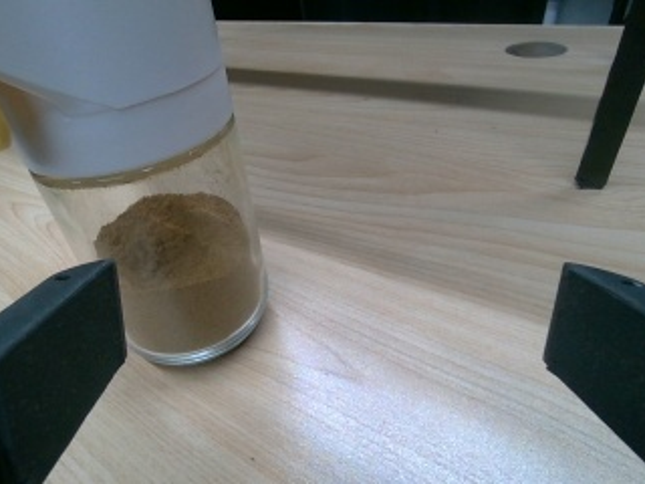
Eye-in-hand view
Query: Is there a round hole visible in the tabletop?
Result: Yes, a round hole is visible towards the far side of the tabletop.
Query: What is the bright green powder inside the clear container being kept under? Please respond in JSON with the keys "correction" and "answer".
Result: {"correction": "The powder is brown, not bright green.", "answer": "It is under a white or pale top."}
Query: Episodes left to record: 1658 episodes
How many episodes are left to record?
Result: 1658 episodes
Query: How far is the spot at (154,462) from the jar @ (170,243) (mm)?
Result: 65 mm
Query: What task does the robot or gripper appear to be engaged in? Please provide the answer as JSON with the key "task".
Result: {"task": "possibly approaching or handling a jar of brown powder on a table"}
